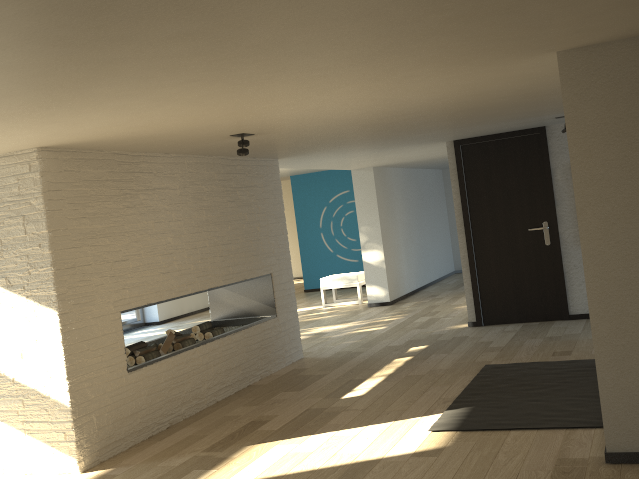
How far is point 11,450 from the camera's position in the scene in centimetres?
534

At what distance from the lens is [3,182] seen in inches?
206

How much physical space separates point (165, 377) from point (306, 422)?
3.55 feet

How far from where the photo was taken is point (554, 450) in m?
4.60

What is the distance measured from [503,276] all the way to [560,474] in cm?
518

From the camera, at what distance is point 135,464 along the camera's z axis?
525cm

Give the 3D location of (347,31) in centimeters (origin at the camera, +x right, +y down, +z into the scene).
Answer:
(10, -73, 311)

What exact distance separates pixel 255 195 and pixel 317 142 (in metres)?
0.95

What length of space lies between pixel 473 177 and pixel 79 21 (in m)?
7.22

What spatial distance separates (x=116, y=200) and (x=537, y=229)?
4778mm

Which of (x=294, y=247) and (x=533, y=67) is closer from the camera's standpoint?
(x=533, y=67)

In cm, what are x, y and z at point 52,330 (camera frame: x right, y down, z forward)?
(-159, 54, 517)

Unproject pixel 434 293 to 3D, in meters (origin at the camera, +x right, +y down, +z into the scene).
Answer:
(1.71, 0.81, 13.45)

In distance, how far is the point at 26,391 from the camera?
5.27 metres

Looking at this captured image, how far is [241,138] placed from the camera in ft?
19.7

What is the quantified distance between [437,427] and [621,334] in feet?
4.71

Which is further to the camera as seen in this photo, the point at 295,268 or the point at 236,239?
the point at 295,268

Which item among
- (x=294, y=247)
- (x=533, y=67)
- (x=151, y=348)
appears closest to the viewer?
(x=533, y=67)

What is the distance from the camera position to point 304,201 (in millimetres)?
16498

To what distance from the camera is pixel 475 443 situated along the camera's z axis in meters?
4.90

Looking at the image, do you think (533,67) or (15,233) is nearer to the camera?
(533,67)

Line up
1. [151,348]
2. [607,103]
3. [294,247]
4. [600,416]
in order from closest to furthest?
[607,103] → [600,416] → [151,348] → [294,247]

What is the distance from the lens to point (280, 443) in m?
5.37
